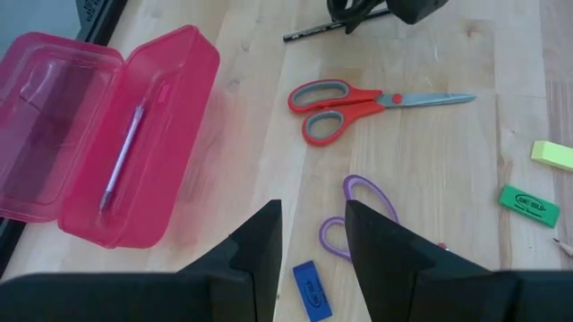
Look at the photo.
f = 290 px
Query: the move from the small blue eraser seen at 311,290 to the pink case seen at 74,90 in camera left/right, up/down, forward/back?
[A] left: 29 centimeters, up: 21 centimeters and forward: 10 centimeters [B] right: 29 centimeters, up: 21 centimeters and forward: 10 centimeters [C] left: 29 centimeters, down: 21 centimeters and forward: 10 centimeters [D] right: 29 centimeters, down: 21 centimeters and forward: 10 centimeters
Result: A
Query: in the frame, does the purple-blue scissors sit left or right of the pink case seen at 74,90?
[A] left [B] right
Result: B
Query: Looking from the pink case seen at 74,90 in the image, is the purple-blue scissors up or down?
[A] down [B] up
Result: A
